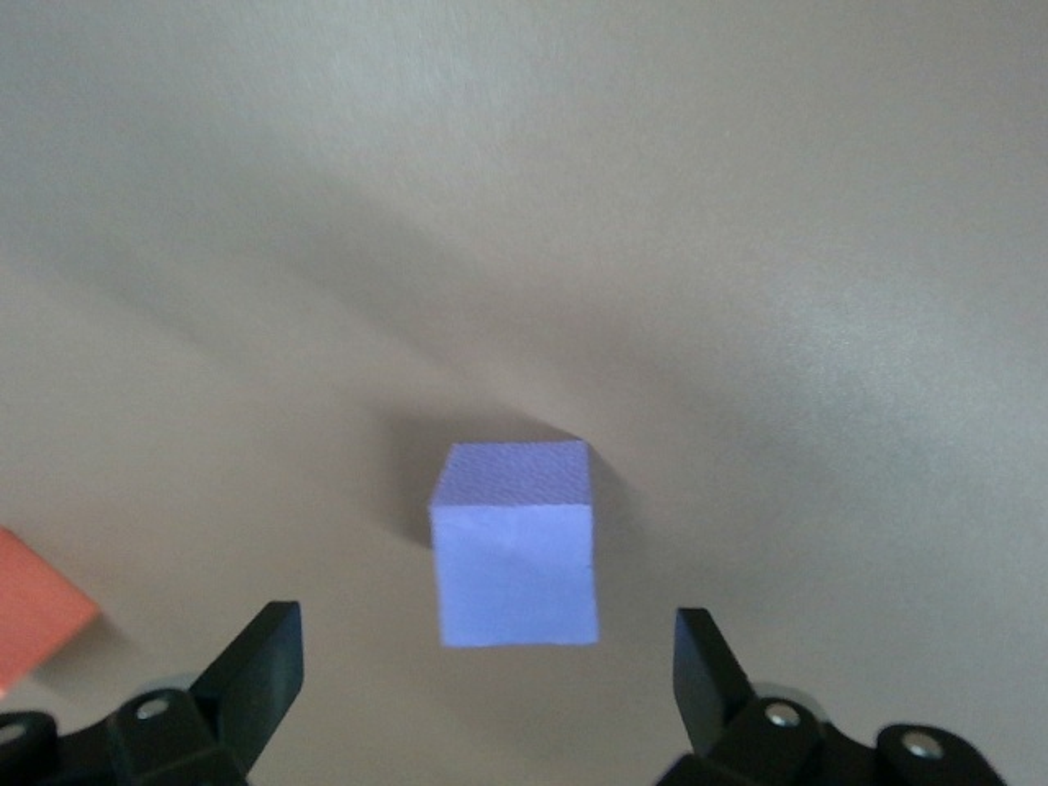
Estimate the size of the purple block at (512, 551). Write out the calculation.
Actual size ≈ 8.2 cm
Edges: (508, 443), (517, 644)
Apparent size = √((517 − 508)² + (644 − 443)²) = 201 px
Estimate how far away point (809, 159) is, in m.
0.244
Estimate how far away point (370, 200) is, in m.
0.257
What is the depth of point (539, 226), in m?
0.257
